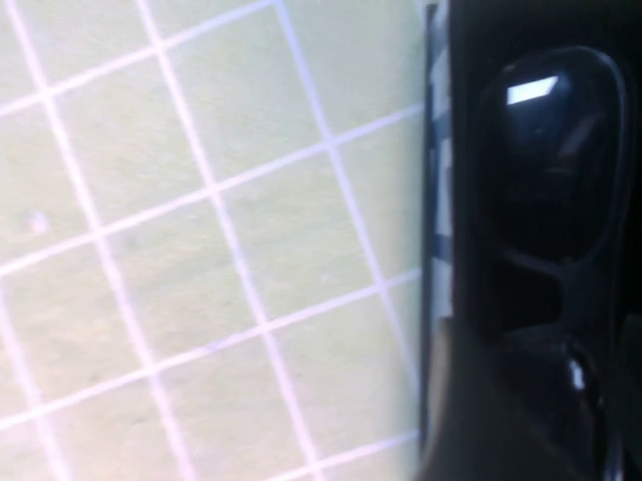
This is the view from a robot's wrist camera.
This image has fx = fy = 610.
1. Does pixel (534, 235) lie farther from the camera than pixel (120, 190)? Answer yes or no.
no
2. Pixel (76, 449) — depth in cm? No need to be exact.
about 20 centimeters
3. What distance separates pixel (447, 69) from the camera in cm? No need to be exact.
about 17 centimeters
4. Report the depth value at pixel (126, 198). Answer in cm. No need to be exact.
about 20 centimeters
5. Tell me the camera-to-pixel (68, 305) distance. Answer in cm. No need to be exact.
about 20 centimeters
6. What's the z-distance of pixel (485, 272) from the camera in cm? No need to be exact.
about 17 centimeters
